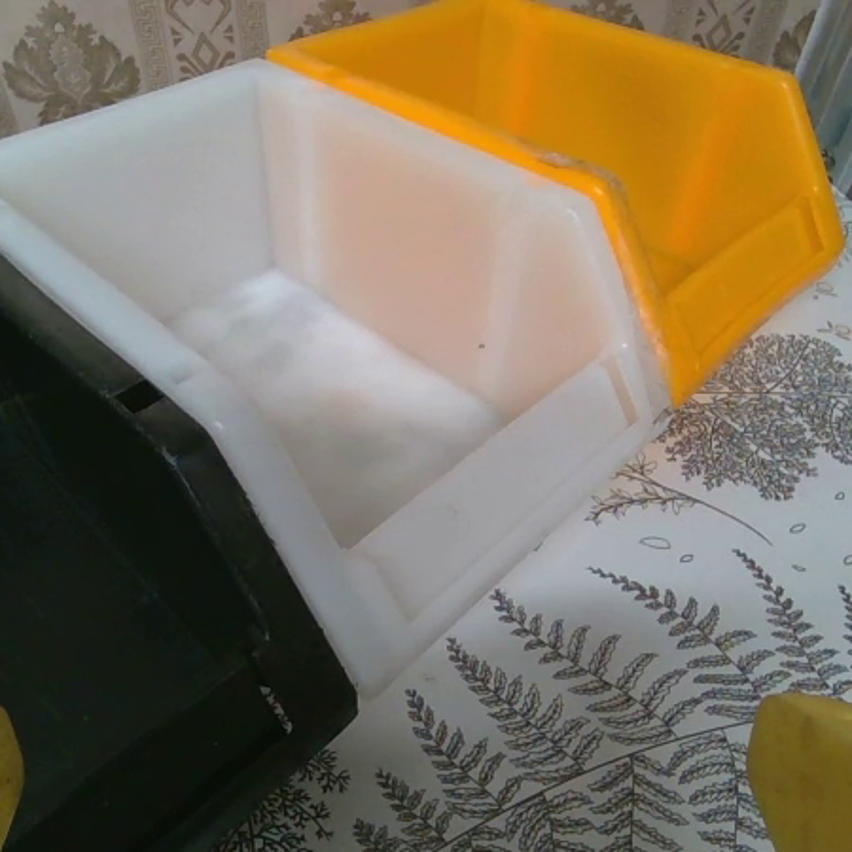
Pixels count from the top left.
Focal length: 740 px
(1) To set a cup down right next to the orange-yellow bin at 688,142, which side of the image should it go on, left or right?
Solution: right
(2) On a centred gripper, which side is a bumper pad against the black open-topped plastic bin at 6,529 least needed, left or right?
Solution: right
